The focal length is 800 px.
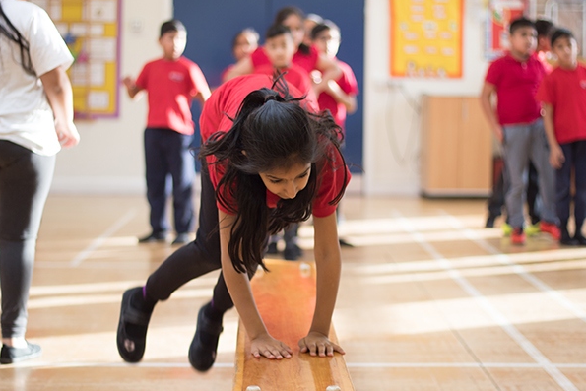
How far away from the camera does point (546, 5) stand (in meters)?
7.82

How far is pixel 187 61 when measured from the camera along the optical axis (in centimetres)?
488

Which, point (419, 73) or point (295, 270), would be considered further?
point (419, 73)

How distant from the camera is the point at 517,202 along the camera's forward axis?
4.92 m

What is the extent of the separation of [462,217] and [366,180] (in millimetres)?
1914

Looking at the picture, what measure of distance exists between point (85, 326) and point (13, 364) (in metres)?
0.48

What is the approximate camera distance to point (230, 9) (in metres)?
7.80

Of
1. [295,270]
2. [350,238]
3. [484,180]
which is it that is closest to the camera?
[295,270]

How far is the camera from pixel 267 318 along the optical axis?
220 centimetres

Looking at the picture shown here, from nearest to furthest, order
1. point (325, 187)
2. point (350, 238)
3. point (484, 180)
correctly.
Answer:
1. point (325, 187)
2. point (350, 238)
3. point (484, 180)

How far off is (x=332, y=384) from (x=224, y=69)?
643 centimetres

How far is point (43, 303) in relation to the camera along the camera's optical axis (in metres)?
3.22

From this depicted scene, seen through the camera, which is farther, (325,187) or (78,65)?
(78,65)

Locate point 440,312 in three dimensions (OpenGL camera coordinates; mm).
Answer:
(587, -466, -3164)

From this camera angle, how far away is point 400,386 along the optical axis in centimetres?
228

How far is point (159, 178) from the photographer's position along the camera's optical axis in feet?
16.0

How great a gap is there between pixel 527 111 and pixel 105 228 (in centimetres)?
286

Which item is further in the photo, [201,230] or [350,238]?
[350,238]

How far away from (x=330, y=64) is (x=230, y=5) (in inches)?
141

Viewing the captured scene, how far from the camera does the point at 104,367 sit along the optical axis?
2.43 meters

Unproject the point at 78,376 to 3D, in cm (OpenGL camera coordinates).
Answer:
(-63, -53, -234)

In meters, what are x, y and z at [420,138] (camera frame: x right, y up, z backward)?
(1.26, 0.57, -7.92)

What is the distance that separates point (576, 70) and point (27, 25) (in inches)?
136
